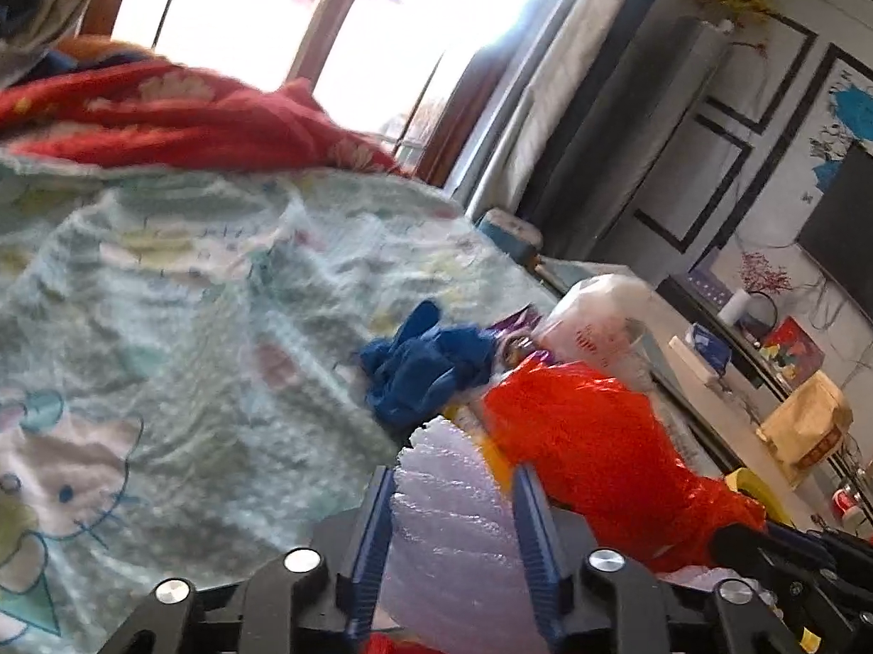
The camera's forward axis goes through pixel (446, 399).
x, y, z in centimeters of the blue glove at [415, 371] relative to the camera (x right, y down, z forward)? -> (-1.5, -0.3, 19.7)
